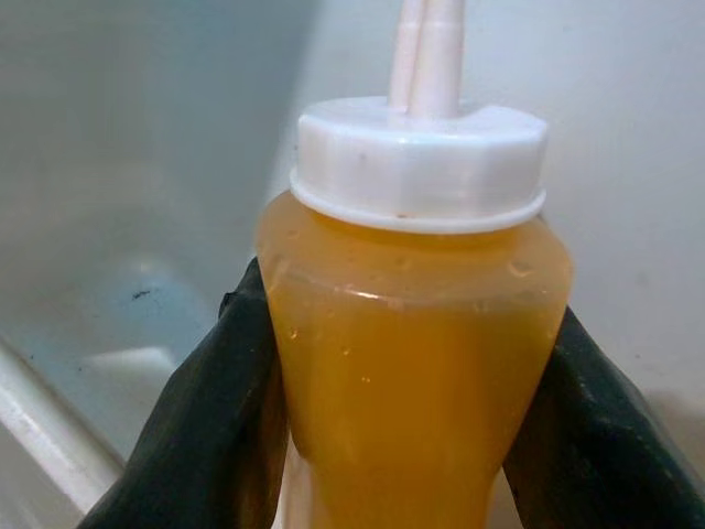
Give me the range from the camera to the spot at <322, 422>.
Approx. 6.4 centimeters
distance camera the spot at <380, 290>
Approx. 5.8 centimeters
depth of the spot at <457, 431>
Approx. 6.2 centimeters
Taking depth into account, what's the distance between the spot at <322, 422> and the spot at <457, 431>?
Approx. 1.9 centimeters
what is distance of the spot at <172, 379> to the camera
Approx. 6.3 centimeters
